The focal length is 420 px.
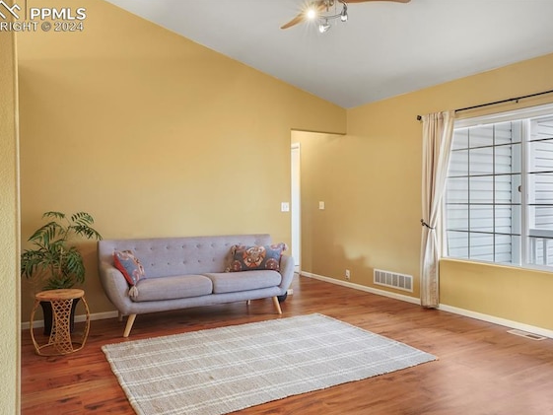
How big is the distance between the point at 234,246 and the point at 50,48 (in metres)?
2.88

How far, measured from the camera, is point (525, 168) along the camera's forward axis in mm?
4174

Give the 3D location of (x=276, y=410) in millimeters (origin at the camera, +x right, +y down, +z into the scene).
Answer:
(0, 1213, 2507)

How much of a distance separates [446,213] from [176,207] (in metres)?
3.19

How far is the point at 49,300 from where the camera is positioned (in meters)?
3.50

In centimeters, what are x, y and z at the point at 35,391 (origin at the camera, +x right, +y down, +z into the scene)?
(-157, 121, 275)

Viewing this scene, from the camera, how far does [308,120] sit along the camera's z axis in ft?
19.5

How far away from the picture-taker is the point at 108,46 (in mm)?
4618

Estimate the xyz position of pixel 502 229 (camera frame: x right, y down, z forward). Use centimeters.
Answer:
(239, 23, 443)

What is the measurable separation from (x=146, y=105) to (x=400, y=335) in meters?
3.67

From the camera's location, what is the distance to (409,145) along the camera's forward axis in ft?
17.3

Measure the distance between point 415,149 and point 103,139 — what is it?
145 inches

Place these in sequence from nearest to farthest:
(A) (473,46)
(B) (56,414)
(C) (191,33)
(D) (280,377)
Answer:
(B) (56,414)
(D) (280,377)
(A) (473,46)
(C) (191,33)

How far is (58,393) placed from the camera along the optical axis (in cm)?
273

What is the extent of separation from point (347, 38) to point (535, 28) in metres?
1.70

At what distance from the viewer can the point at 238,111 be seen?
17.8 ft

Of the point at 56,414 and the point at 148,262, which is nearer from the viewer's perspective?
the point at 56,414

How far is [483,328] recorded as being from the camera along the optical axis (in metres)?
4.13

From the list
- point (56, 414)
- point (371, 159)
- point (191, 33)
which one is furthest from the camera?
point (371, 159)

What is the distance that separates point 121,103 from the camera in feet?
15.4

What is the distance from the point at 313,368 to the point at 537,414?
1422mm

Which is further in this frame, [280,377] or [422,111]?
[422,111]

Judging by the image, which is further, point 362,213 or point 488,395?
point 362,213
